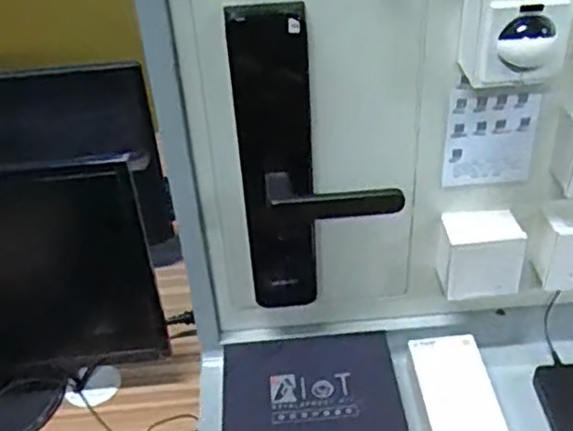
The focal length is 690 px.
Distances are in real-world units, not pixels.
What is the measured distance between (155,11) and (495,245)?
0.44m

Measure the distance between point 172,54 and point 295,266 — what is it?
0.29 metres

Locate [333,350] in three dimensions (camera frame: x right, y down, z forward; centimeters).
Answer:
(5.8, 16.7, 84.8)

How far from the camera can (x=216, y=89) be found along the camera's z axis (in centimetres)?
71.7

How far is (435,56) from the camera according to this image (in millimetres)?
704

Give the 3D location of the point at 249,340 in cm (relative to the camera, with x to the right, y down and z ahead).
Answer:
(-4.6, 15.9, 87.8)

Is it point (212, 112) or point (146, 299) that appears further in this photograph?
point (146, 299)

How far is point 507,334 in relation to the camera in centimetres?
88.5

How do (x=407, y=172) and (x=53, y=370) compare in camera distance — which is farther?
(x=53, y=370)

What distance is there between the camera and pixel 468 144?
0.76m

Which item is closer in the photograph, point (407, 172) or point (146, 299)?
point (407, 172)

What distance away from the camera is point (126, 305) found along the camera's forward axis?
0.96 metres

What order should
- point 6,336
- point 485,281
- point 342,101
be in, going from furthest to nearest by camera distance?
point 6,336 → point 485,281 → point 342,101

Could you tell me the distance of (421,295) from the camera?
0.89m

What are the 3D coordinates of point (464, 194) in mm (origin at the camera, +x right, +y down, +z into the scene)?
(210, -25, 806)

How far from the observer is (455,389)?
780 millimetres

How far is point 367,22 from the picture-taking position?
689 millimetres

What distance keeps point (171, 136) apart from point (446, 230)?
33.6 centimetres

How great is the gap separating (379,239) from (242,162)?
0.21 m

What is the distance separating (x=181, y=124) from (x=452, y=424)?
43.6cm

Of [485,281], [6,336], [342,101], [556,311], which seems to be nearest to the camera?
[342,101]

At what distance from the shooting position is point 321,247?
2.735 feet

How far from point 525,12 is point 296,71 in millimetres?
224
